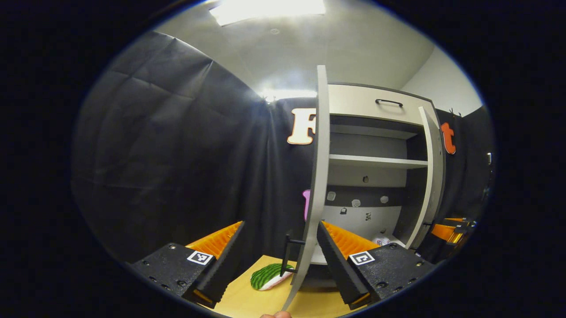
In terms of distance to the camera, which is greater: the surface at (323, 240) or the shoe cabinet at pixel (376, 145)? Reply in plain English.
I think the shoe cabinet at pixel (376, 145).
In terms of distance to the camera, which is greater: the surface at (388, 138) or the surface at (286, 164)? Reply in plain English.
I think the surface at (286, 164).
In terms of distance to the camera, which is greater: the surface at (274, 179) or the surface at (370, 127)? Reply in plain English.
I think the surface at (274, 179).
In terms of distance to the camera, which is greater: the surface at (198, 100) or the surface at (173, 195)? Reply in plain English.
I think the surface at (198, 100).
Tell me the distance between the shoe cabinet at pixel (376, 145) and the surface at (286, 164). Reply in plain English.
About 21.9 inches.
